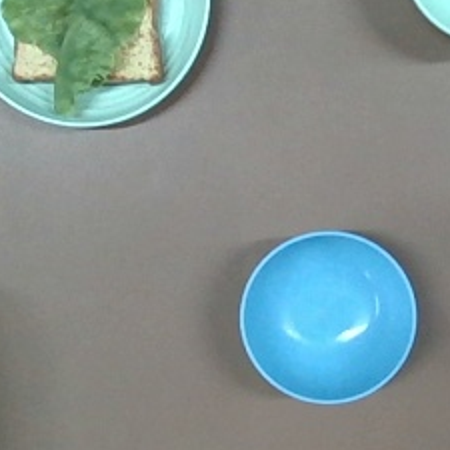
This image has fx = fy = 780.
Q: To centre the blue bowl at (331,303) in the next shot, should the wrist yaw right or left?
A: right
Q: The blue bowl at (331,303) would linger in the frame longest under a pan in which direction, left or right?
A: right
